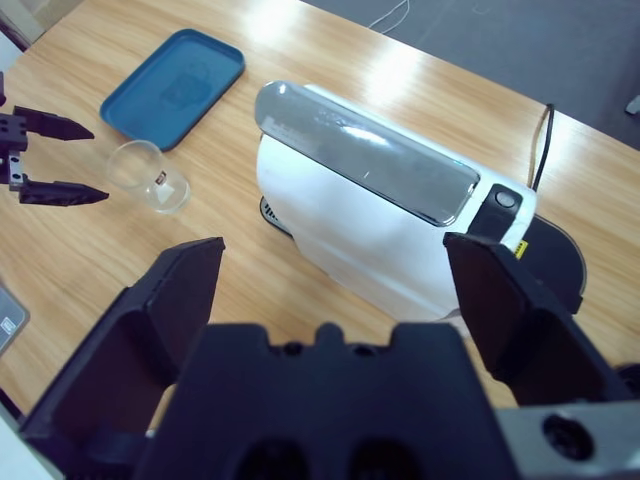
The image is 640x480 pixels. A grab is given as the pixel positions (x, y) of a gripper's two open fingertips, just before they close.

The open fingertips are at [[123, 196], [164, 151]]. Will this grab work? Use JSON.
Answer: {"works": true}

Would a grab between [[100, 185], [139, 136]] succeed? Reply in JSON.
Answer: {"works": false, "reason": "slips"}

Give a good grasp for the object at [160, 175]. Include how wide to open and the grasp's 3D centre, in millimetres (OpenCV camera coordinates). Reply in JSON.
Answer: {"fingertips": [[124, 200], [165, 150]], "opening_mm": 90, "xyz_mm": [-258, -112, 417]}

